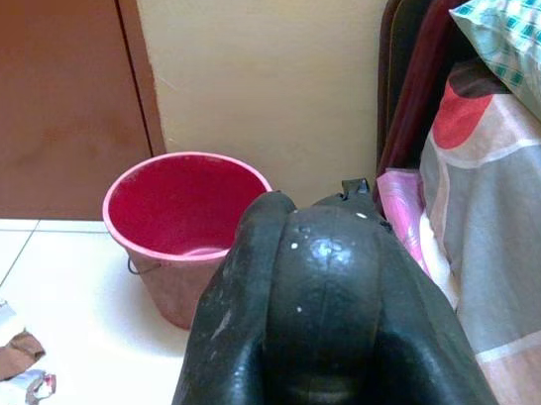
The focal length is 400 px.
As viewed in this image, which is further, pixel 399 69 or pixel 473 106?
pixel 399 69

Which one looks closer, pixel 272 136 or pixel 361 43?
pixel 361 43

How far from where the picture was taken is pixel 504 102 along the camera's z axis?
0.455m

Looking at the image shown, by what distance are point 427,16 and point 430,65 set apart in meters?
0.068

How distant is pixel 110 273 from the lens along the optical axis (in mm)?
910

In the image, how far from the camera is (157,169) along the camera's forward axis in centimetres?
80.1

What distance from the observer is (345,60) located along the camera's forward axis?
698 mm

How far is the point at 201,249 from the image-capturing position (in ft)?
3.010

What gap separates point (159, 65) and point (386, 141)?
0.439 meters

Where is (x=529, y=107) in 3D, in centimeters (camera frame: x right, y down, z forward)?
(28.2, -10.4, 42.6)

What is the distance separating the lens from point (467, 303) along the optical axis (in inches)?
18.13

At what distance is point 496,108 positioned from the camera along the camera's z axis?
18.09 inches

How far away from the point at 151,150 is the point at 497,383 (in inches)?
28.67

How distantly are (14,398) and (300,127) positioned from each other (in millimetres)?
721

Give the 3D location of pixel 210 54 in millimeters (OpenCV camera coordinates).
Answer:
(-107, -264, 709)

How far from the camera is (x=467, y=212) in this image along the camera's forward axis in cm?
48.2

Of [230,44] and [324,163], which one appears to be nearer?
[230,44]

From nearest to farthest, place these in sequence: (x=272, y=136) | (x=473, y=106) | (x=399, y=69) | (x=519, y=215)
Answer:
(x=519, y=215) → (x=473, y=106) → (x=399, y=69) → (x=272, y=136)

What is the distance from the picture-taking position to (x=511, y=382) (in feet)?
1.304

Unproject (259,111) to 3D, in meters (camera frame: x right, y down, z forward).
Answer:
(-0.022, -0.179, 0.781)

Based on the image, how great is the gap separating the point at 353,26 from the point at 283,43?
120mm

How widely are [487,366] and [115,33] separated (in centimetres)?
73.8

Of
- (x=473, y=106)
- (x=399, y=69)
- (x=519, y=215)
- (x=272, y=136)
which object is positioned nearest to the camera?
(x=519, y=215)
